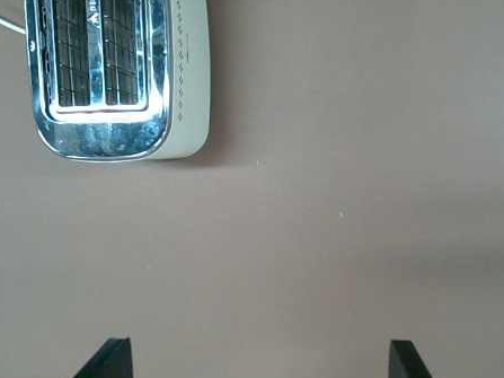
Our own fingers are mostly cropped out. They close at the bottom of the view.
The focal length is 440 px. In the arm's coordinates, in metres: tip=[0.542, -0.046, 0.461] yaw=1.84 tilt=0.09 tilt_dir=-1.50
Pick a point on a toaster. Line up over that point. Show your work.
Toaster: pixel (117, 24)
Where the gripper would land: (310, 221)
Offset right in the picture ~ -0.204 m
Offset up in the picture ~ 0.238 m
Picture right, in the arm's axes = (cos(yaw), sin(yaw)) = (cos(1.84), sin(1.84)) = (-0.266, 0.964)
Picture up, in the arm's axes = (-sin(yaw), cos(yaw)) = (-0.964, -0.266)
Move = offset right * picture right + offset up * picture up = -0.204 * (-0.266, 0.964) + 0.238 * (-0.964, -0.266) = (-0.175, -0.260) m
New position = tip + move = (0.542, -0.046) + (-0.175, -0.260) = (0.367, -0.306) m
Length of the move = sqrt((-0.175)**2 + (-0.260)**2) = 0.313 m
Lined up before moving (within 0.02 m)? 0.313 >= 0.02, so no
